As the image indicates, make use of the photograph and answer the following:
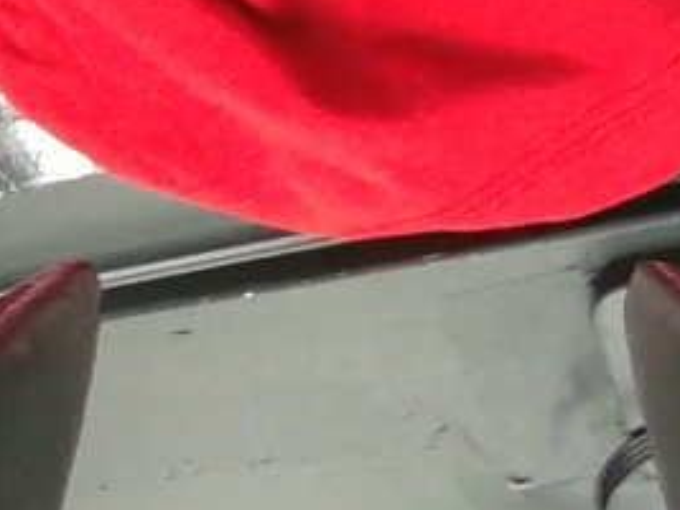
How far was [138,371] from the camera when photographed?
0.285 m

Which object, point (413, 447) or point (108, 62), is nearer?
point (108, 62)

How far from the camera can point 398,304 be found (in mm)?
254

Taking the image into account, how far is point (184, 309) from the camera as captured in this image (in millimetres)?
268

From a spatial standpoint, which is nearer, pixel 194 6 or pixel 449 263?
pixel 194 6

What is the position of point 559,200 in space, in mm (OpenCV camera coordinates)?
(49, -12, 220)

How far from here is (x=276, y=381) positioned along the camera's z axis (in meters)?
0.278

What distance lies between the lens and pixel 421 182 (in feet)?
0.707

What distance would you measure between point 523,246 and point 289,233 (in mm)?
59

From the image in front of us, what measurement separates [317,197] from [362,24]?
0.142 ft

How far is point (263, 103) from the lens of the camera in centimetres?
20.4

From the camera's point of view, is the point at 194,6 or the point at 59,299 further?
the point at 194,6

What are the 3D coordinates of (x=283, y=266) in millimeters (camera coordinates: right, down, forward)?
(-14, 3, 258)

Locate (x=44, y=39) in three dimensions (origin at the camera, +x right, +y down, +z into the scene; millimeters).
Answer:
(-63, -46, 210)

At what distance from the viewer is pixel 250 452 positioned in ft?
0.978

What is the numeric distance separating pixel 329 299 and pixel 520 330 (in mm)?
49

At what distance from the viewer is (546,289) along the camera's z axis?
0.243 metres

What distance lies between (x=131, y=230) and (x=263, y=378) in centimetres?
5.5

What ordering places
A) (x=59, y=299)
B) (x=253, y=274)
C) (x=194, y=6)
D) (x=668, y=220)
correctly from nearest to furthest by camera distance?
1. (x=59, y=299)
2. (x=194, y=6)
3. (x=668, y=220)
4. (x=253, y=274)

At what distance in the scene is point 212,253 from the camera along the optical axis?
0.867 ft

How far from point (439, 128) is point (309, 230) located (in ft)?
0.147

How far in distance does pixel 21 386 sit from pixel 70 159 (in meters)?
0.131

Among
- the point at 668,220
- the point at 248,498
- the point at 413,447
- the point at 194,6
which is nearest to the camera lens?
the point at 194,6
